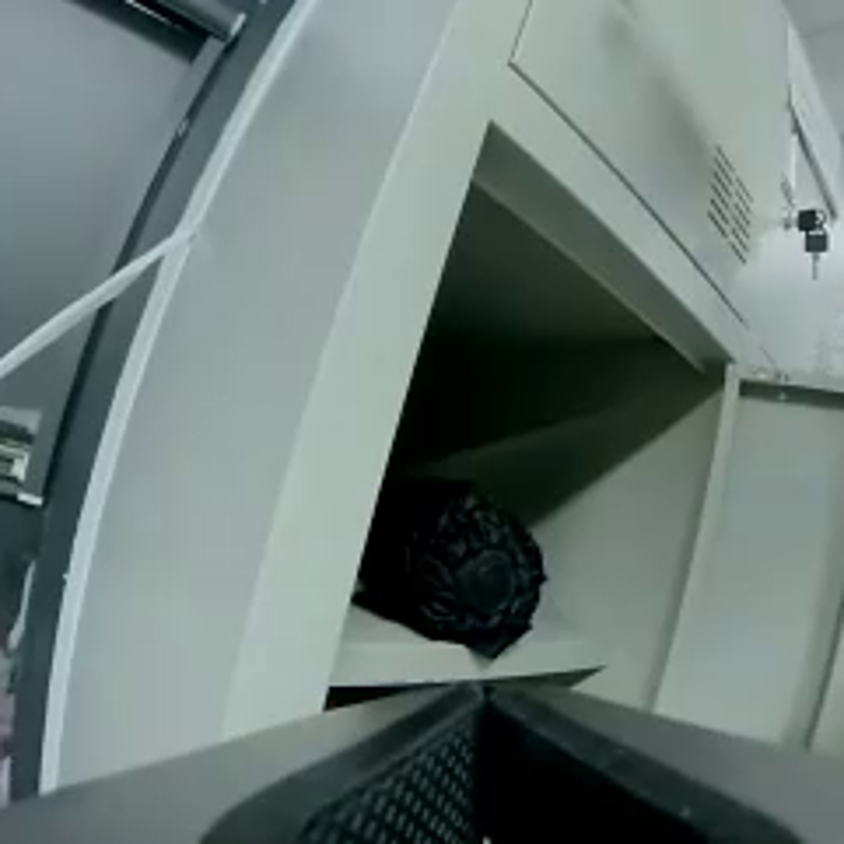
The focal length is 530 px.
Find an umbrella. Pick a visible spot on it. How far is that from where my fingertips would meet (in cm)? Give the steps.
Where the fingertips would meet: at (509, 680), depth ~ 11.0 cm
Umbrella: at (450, 572), depth ~ 24.0 cm
Forward = object depth - fingertip depth = 24.0 - 11.0 = 13.0 cm
Right of the fingertips ~ -1.9 cm
Down from the fingertips ~ 0.9 cm
Total distance = sqrt(forward**2 + right**2 + down**2) = sqrt(13.0**2 + (-1.9)**2 + 0.9**2) = 13.2 cm
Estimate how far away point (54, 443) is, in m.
0.554
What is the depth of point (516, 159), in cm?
18.7
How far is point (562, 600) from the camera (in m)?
0.384
